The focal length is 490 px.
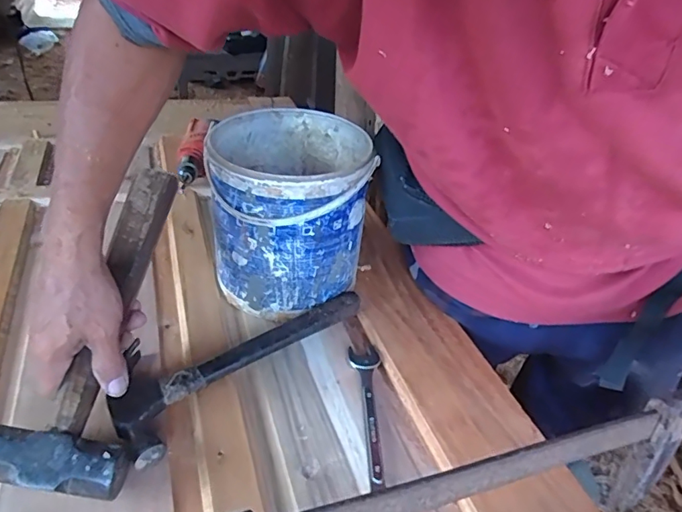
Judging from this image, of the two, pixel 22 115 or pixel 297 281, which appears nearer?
pixel 297 281

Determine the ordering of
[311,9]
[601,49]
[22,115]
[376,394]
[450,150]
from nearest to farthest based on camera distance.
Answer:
[601,49] → [311,9] → [450,150] → [376,394] → [22,115]

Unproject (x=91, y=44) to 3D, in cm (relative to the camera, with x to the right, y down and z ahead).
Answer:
(-18.8, -15.9, 35.1)

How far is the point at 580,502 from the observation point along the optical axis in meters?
0.439

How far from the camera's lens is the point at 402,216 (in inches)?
20.72

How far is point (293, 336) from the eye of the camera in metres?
0.519

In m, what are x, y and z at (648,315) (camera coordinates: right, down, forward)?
(0.320, 0.061, 0.551)

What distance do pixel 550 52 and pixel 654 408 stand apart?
10.63 inches

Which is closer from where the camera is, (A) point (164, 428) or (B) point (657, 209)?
(B) point (657, 209)

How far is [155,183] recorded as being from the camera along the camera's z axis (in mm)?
494

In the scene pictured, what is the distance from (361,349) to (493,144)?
0.978 feet

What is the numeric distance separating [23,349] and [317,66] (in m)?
1.334

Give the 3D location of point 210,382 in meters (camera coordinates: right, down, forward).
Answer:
(-0.124, 0.119, 0.463)

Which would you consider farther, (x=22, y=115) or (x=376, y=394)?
(x=22, y=115)

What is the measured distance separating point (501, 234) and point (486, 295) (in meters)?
0.159

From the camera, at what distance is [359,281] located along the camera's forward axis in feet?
2.094

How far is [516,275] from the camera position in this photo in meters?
0.528

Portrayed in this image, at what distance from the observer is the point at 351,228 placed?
0.530 m

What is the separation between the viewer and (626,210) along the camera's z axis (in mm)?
344

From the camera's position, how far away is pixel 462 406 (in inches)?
19.73

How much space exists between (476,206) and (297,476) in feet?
0.871

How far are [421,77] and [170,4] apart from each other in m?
0.164

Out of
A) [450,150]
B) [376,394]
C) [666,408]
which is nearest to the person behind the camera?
[450,150]
